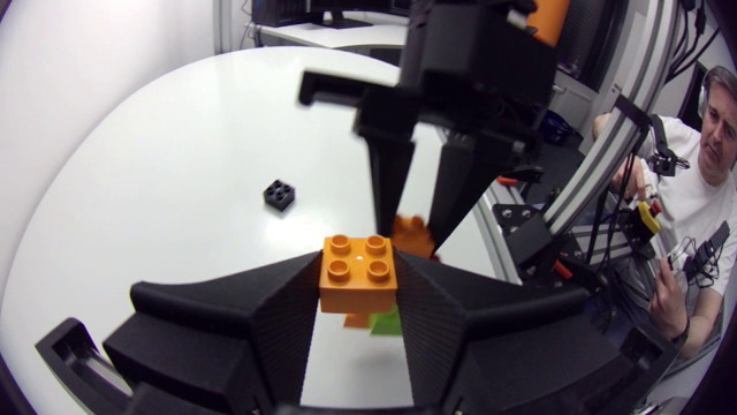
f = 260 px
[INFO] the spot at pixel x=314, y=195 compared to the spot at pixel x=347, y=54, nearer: the spot at pixel x=314, y=195
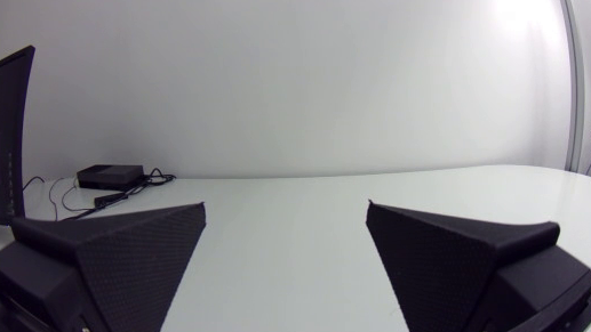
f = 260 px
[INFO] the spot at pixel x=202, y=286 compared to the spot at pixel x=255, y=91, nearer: the spot at pixel x=202, y=286
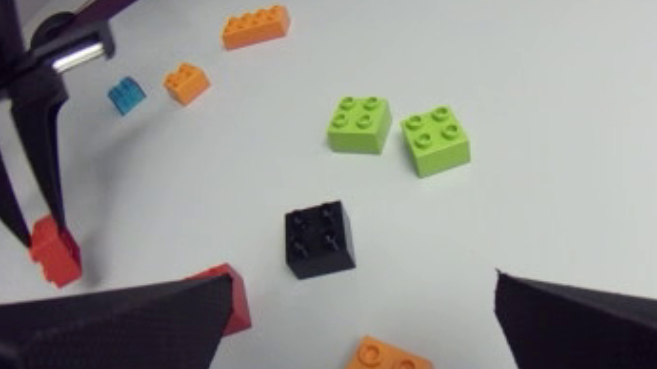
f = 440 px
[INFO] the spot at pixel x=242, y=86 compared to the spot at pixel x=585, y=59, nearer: the spot at pixel x=585, y=59
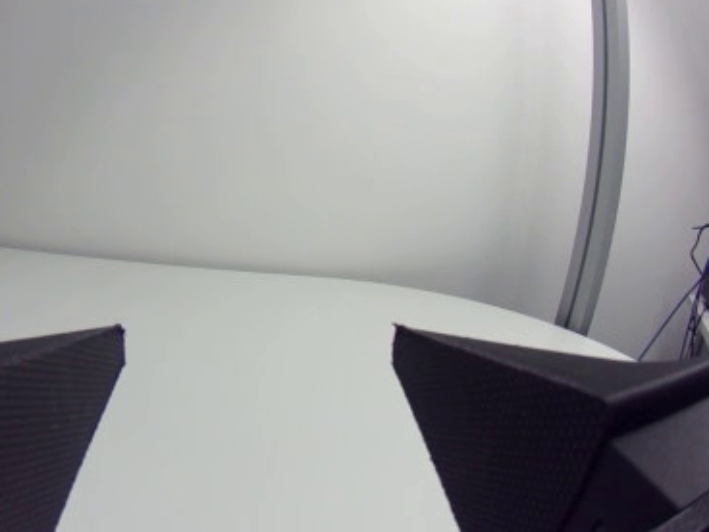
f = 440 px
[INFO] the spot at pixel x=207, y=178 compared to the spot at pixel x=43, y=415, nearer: the spot at pixel x=43, y=415
